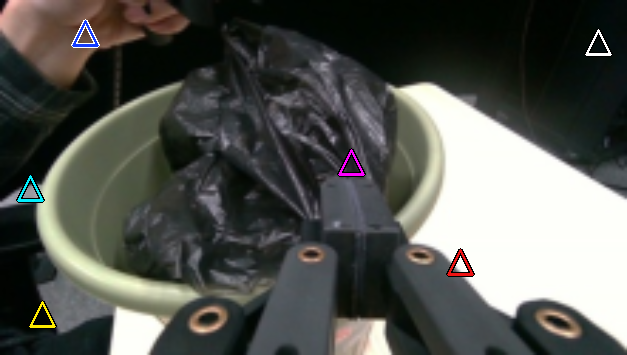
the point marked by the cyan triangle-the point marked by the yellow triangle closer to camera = the point marked by the yellow triangle
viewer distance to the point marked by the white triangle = 46.3 inches
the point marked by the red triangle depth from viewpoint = 13.3 inches
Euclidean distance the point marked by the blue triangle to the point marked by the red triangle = 16.0 inches
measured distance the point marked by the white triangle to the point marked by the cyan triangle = 88.3 inches
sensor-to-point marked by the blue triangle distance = 10.1 inches
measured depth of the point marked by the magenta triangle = 6.0 inches
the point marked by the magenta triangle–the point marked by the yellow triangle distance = 24.2 inches
